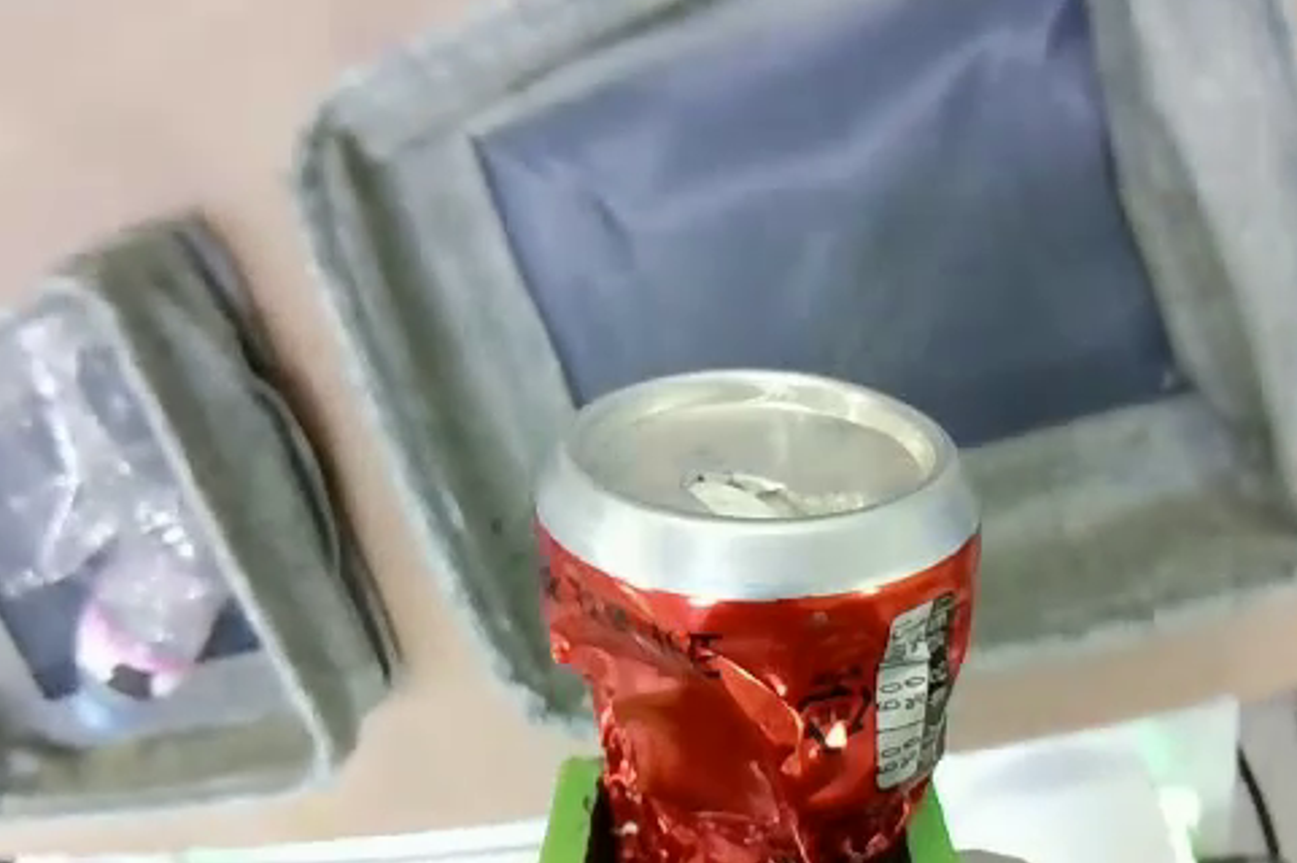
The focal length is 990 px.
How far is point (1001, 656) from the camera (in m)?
0.288
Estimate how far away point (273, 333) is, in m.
0.354
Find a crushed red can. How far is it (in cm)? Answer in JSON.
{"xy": [761, 535], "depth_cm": 10.2}
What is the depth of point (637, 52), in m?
0.281
